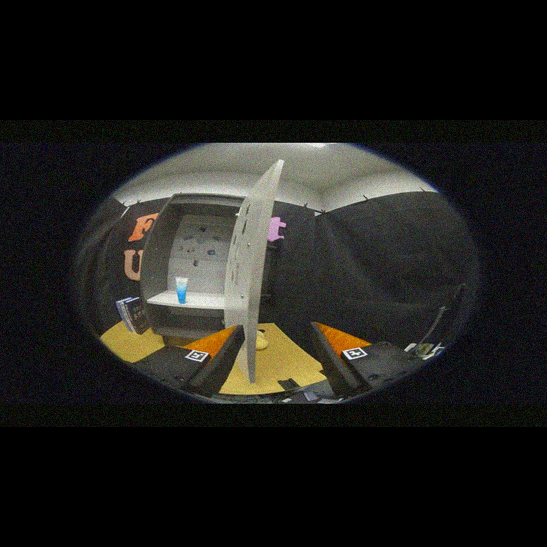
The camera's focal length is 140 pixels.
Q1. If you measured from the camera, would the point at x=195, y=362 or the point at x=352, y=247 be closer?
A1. the point at x=195, y=362

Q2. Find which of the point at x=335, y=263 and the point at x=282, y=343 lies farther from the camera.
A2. the point at x=335, y=263

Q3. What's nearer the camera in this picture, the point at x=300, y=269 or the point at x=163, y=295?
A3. the point at x=163, y=295

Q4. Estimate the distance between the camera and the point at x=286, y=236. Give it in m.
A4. 1.132 metres

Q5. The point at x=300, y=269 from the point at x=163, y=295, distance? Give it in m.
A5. 1.032 metres

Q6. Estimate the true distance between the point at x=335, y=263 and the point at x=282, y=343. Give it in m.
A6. 0.798 metres

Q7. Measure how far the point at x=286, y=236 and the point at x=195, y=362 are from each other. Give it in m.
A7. 1.179 metres

